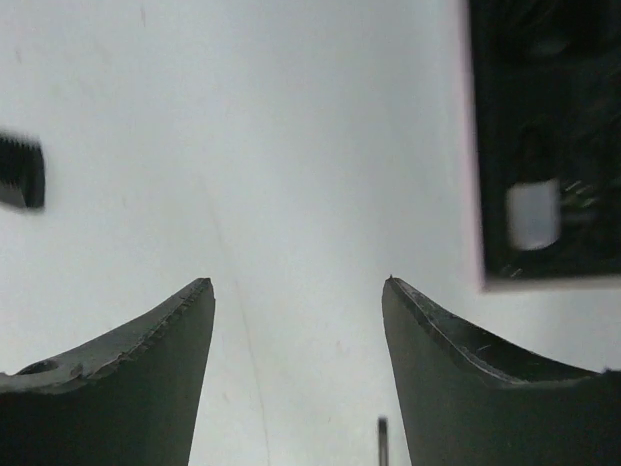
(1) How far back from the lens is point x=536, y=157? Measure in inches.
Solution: 7.9
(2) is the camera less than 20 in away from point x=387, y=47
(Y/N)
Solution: Y
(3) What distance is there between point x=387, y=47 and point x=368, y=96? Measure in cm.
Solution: 2.9
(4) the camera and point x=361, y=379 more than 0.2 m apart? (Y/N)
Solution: Y
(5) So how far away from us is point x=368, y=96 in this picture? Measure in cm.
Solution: 25.9
